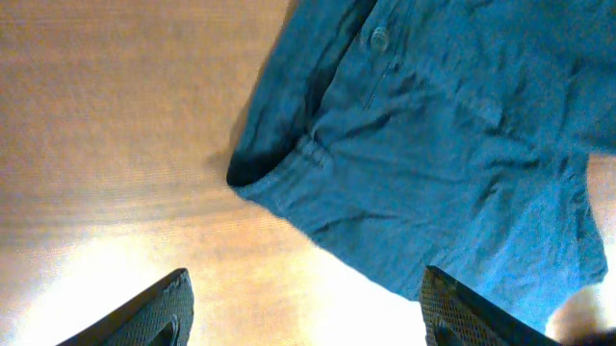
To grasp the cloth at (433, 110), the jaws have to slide right.
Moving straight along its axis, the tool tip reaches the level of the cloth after 23.4 cm.
